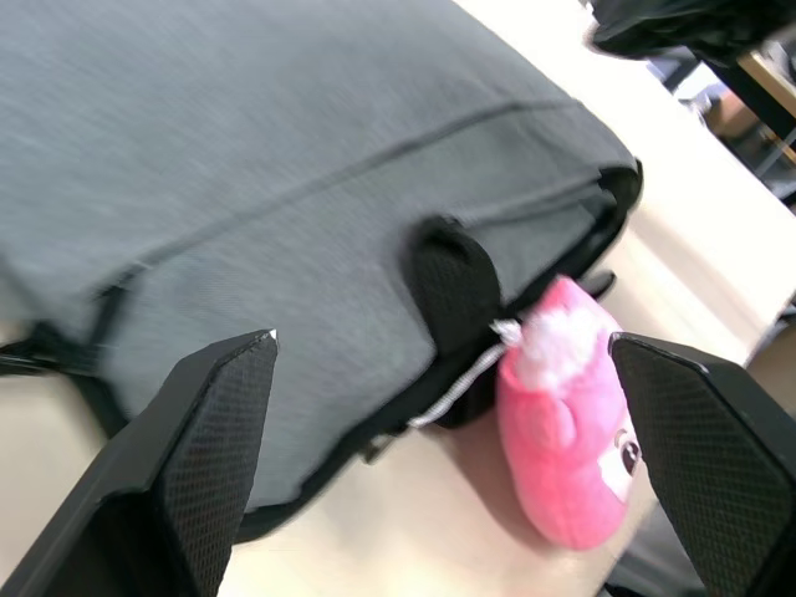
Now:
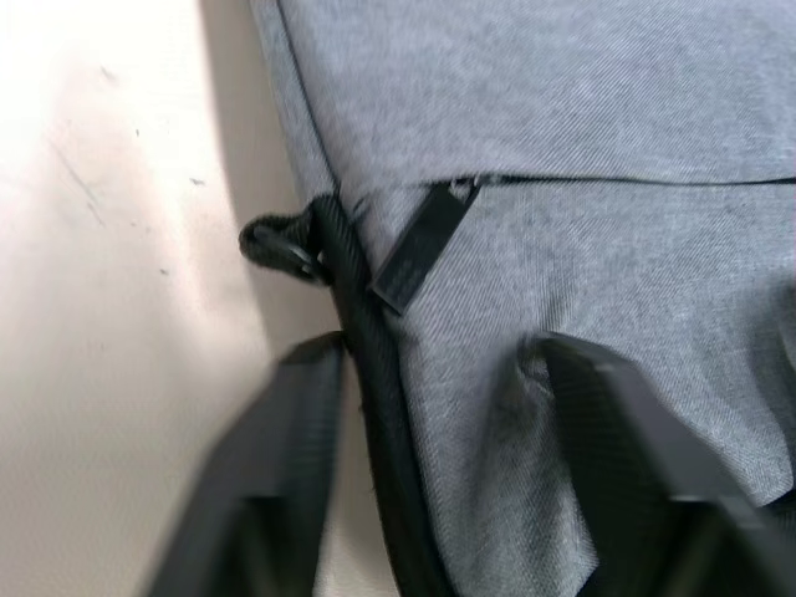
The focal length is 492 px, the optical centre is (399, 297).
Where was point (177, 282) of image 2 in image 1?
out of view
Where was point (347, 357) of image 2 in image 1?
on the gripper
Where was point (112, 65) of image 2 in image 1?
out of view
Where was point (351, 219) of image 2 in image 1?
moved
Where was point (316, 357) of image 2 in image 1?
on the gripper
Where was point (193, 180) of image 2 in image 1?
out of view
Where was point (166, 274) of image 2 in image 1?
out of view
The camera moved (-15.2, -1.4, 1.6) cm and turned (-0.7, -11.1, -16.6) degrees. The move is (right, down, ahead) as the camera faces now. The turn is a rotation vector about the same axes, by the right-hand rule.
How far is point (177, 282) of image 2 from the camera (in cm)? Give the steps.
Same point in image 1: out of view, so can't triangulate
Depth by eye ≈ 11.5 cm
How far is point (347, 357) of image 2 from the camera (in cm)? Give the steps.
Same point in image 1: it moves with the camera, so can't triangulate
Depth by eye ≈ 9.1 cm
